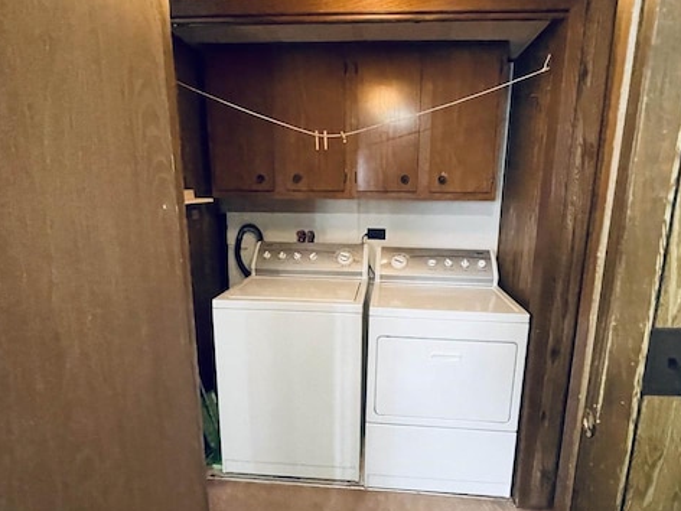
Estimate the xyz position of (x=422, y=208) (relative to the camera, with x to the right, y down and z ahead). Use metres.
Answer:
(0.52, -0.29, 2.54)

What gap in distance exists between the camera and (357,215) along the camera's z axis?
2594 mm

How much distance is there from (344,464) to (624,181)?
1.89 m

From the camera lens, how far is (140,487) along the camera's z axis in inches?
30.7

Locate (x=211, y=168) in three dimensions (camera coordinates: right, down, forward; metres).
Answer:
(-0.71, -0.48, 2.37)

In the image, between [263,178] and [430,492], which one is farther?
[263,178]

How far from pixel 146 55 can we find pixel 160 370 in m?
0.59

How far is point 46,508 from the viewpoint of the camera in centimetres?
59

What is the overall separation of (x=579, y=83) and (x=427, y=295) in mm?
1145

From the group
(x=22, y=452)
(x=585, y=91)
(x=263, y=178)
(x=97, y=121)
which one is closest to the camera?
(x=22, y=452)

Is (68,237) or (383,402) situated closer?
(68,237)

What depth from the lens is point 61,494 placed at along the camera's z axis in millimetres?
617

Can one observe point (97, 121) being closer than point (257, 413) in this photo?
Yes

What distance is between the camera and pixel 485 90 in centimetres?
211

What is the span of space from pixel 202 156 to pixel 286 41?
29.5 inches

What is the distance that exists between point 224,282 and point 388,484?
1559mm

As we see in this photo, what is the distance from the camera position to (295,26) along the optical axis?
1.99 metres

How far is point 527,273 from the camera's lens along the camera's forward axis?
193 centimetres

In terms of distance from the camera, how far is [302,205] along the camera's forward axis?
262cm

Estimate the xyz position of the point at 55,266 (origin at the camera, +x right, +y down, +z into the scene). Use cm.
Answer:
(-40, 2, 61)

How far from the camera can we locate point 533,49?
6.58 ft

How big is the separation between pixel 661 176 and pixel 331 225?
6.88 feet

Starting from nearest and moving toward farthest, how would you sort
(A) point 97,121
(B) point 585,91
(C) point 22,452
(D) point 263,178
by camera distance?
1. (C) point 22,452
2. (A) point 97,121
3. (B) point 585,91
4. (D) point 263,178
